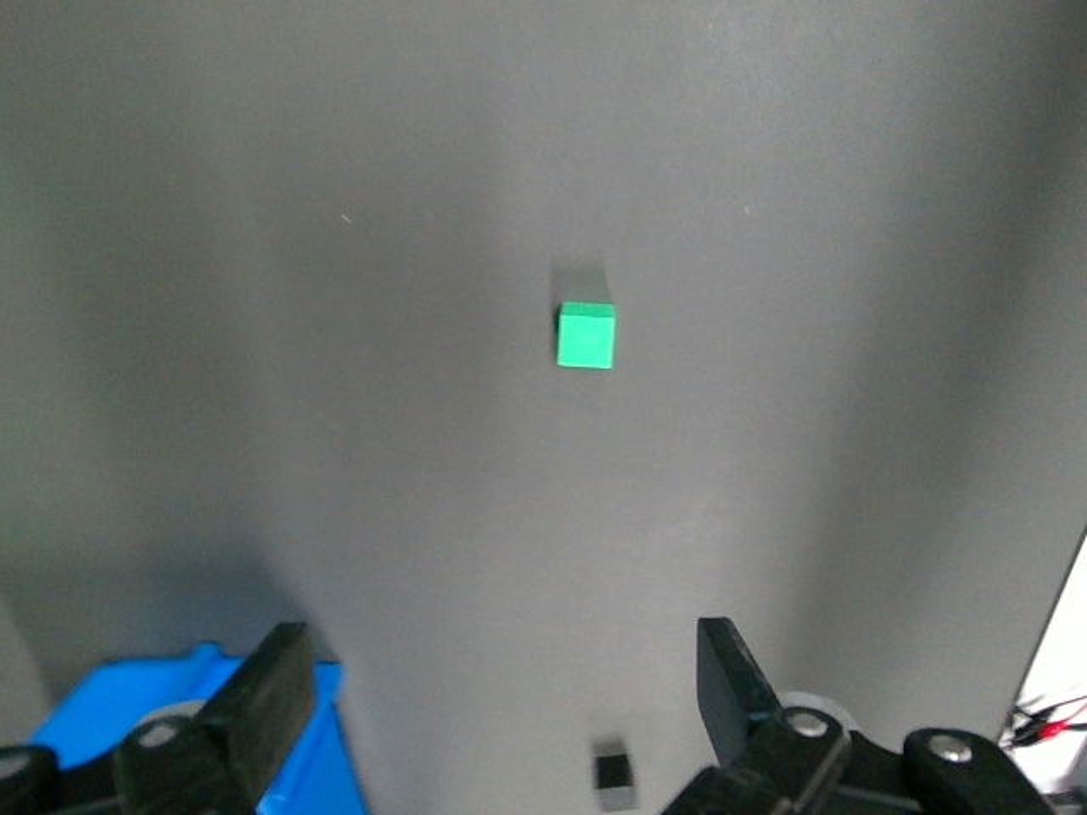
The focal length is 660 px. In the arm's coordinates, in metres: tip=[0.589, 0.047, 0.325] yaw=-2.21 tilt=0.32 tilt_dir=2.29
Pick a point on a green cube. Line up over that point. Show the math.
Green cube: at (586, 323)
Going straight down, the gripper lands at: (561, 334)
Offset right in the image ≈ 0.017 m
Offset up in the image ≈ 0.008 m
Image right, in the arm's axes = (cos(yaw), sin(yaw)) = (cos(-2.21), sin(-2.21)) = (-0.597, -0.803)
Image up, in the arm's axes = (-sin(yaw), cos(yaw)) = (0.803, -0.597)
Move = offset right * image right + offset up * image up = 0.017 * (-0.597, -0.803) + 0.008 * (0.803, -0.597) = (-0.004, -0.018) m
Goal = tip + move = (0.589, 0.047) + (-0.004, -0.018) = (0.585, 0.029) m
Length of the move = sqrt((-0.004)^2 + (-0.018)^2) = 0.018 m
Lined up before moving (within 0.02 m)? 0.018 < 0.02, so yes
